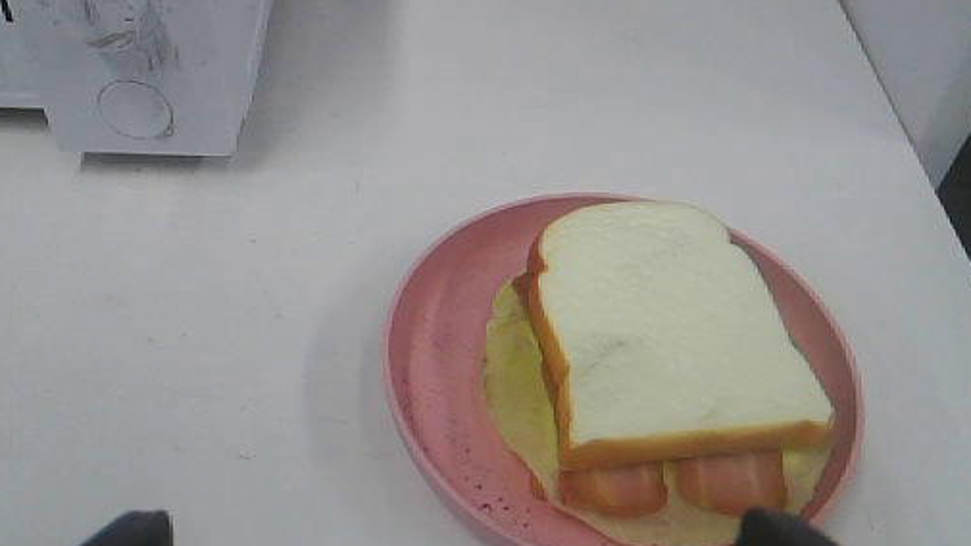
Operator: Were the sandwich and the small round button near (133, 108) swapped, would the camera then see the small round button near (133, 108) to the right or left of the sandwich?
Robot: right
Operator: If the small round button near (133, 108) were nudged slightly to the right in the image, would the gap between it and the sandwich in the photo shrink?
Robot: yes
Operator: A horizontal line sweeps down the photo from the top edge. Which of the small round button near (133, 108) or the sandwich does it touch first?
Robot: the small round button
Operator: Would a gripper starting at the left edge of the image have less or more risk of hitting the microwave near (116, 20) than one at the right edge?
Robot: more
